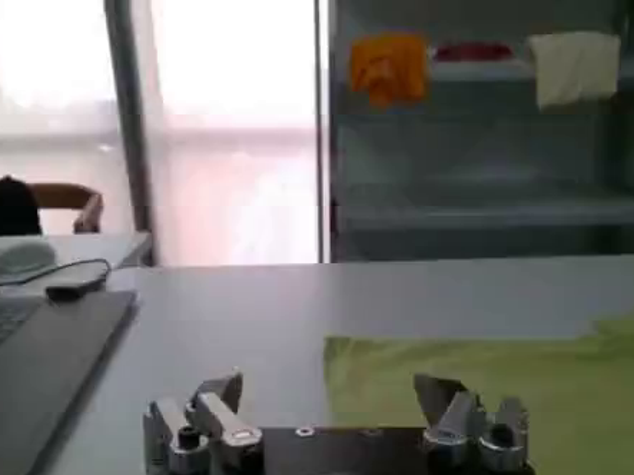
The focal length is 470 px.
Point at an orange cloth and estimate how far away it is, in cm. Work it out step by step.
Pixel: (388, 67)
Edges: (349, 70), (425, 70)
Size in the image = 425 - 349 = 76 px
Real size: about 17.8 cm
Distance = focal length * real size / size in the image = 470 * 17.8 / 76 = 110.1 cm
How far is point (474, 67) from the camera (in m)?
1.138
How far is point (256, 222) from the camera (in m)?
1.838
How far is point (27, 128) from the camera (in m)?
1.758
